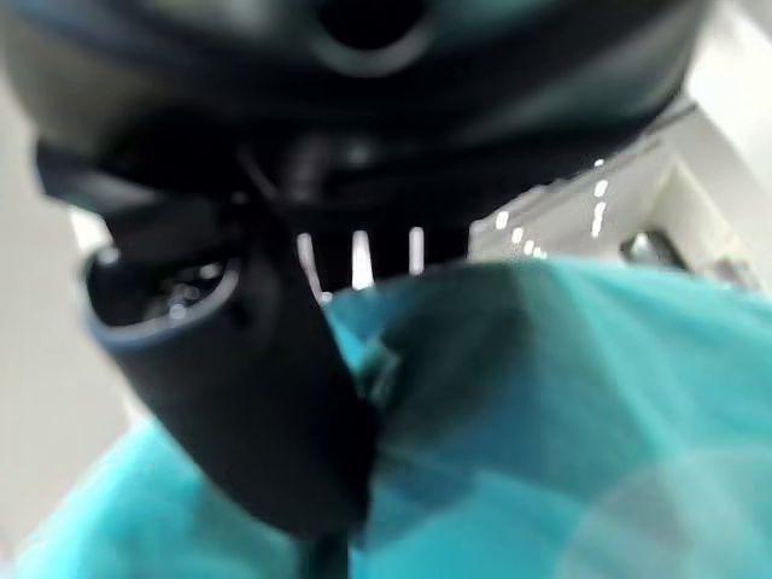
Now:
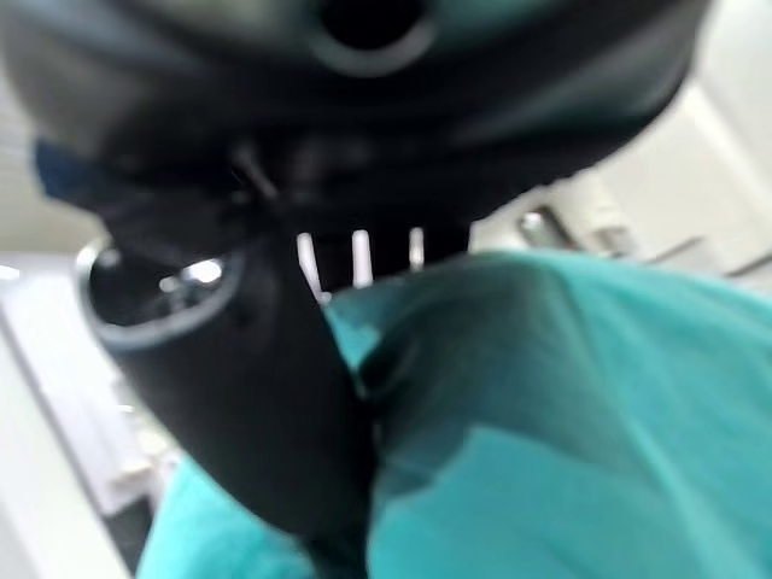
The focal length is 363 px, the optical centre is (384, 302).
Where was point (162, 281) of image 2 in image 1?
moved
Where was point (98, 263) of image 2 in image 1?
on the gripper
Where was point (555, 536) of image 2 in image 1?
out of view
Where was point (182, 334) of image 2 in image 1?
on the gripper
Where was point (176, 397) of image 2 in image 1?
on the gripper
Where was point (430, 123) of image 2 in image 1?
on the gripper
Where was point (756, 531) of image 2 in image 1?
out of view
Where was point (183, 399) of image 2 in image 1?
on the gripper
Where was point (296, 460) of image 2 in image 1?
on the gripper
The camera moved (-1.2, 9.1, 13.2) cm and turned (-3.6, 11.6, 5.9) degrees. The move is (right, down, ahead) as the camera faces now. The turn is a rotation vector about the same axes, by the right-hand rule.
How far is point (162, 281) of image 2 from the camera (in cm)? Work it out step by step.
Match in image 1: it moved, so can't triangulate
Estimated depth: about 6.0 cm
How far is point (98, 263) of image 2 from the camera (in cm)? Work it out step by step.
Match in image 1: it moves with the camera, so can't triangulate
Estimated depth: about 5.9 cm
